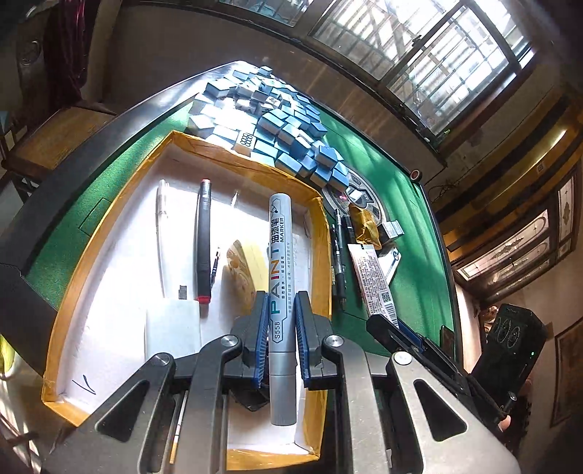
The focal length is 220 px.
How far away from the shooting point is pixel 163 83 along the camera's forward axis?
1.107 meters

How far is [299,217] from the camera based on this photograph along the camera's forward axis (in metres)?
0.319

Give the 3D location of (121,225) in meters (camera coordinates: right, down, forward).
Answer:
(-0.160, -0.015, 0.187)

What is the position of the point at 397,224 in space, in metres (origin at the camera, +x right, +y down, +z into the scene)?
(0.242, -0.034, 0.420)

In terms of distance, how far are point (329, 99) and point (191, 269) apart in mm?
1412

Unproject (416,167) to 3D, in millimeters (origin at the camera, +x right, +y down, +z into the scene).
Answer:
(1014, -542, 1396)

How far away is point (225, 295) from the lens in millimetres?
213

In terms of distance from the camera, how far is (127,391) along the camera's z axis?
0.153 feet

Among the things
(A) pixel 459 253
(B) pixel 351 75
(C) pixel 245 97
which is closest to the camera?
(C) pixel 245 97

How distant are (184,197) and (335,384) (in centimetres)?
24.1

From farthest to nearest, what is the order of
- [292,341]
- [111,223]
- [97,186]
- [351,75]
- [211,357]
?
[351,75], [97,186], [111,223], [292,341], [211,357]

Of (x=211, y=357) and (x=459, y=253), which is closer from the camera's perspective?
(x=211, y=357)

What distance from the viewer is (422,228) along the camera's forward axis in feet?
1.925

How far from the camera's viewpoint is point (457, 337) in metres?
0.413

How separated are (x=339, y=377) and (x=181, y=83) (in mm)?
545

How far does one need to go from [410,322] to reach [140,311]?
0.419 meters

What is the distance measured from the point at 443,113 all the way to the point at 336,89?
822 millimetres

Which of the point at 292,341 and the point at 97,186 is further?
the point at 97,186

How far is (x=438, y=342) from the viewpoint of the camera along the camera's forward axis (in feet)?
1.207

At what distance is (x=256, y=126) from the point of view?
375 mm

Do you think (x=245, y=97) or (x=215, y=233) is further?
(x=245, y=97)

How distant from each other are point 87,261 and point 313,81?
1451mm

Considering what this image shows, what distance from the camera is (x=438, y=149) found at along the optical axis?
1.248m
